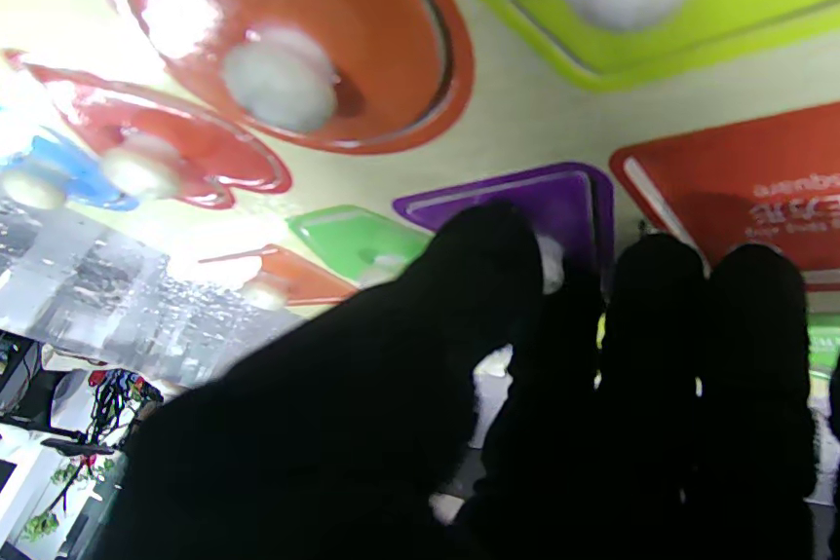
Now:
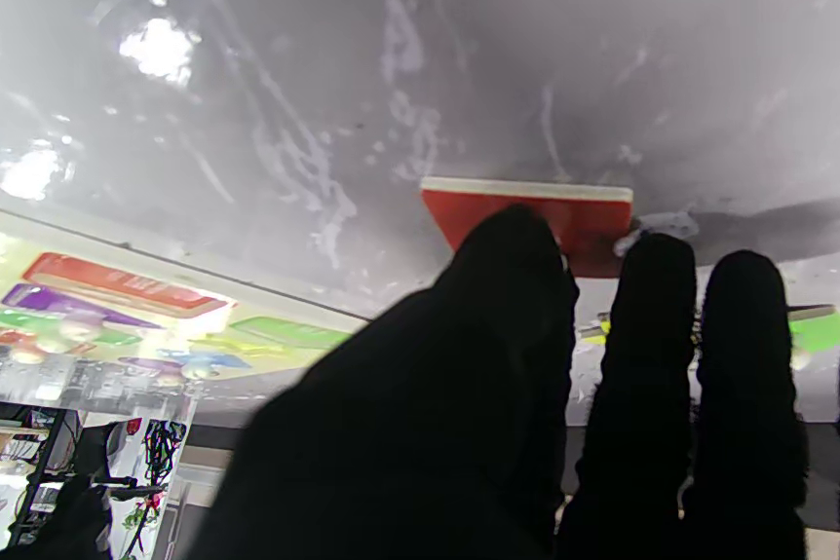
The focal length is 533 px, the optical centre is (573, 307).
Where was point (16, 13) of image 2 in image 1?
out of view
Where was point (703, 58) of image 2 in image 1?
out of view
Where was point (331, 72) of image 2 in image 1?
out of view
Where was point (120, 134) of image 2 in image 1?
out of view
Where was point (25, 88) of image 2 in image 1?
out of view
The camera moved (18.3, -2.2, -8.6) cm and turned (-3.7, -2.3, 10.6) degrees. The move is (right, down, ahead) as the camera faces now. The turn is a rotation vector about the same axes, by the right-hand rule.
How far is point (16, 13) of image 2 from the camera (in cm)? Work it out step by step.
In image 1: out of view, so can't triangulate
Estimated depth ~ 7.1 cm
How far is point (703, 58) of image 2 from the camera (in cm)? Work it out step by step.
In image 1: out of view, so can't triangulate
Estimated depth ~ 7.2 cm
